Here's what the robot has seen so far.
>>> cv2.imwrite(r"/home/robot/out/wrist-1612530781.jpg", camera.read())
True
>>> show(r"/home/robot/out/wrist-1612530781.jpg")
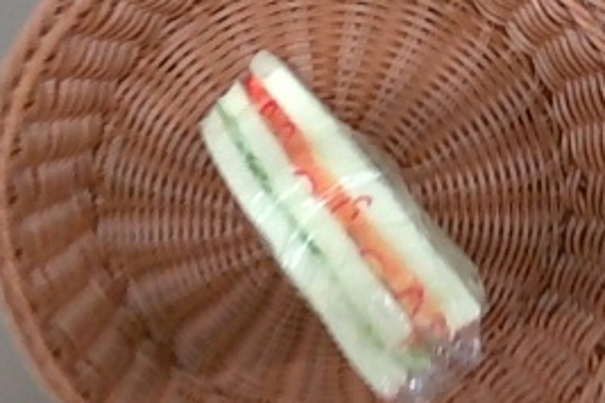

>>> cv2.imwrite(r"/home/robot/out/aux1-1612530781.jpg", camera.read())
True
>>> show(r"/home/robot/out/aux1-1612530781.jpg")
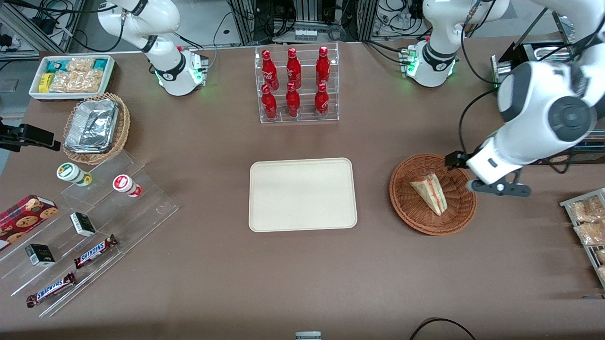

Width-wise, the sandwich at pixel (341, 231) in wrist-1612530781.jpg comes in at 0.06 m.
